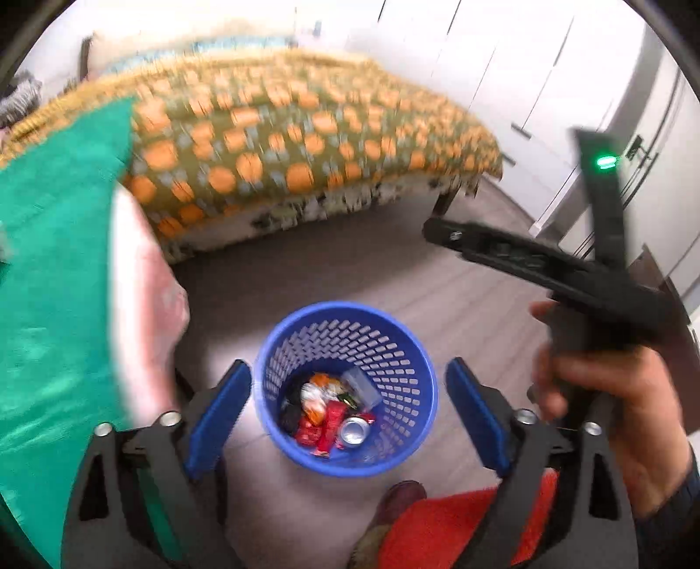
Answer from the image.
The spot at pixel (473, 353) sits 28.5 inches from the camera.
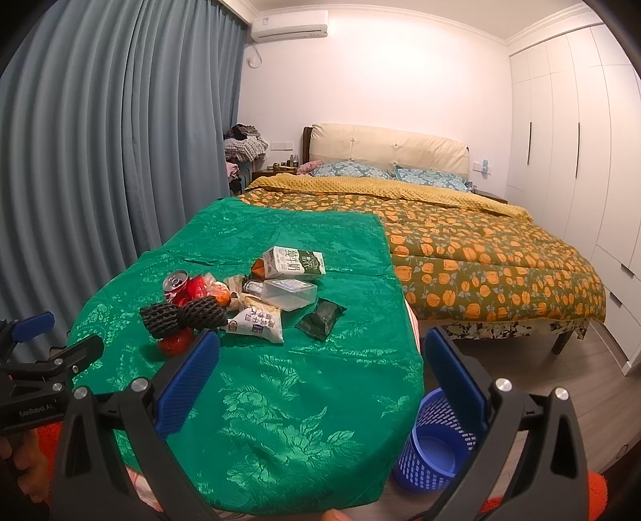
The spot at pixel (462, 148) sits 80.0 inches from the camera.
